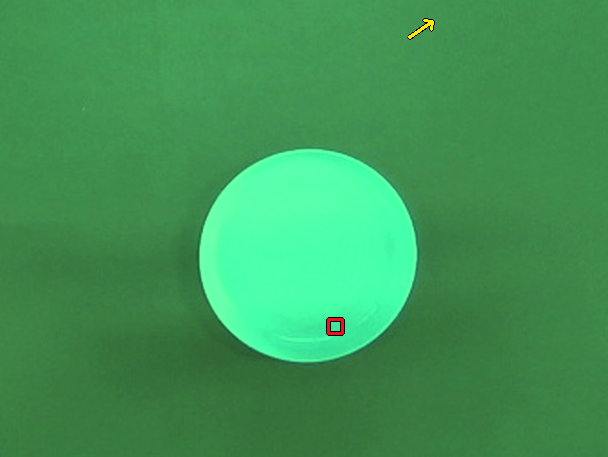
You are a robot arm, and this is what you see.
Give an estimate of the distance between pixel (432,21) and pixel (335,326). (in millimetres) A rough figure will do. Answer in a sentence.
Going straight from pixel (432,21) to pixel (335,326) covers 275 millimeters.
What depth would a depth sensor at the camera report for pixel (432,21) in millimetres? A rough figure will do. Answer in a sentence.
The distance between the camera and pixel (432,21) comes out to 594 millimeters.
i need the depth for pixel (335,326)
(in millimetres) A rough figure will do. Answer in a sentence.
From the lens, pixel (335,326) is about 616 millimeters away.
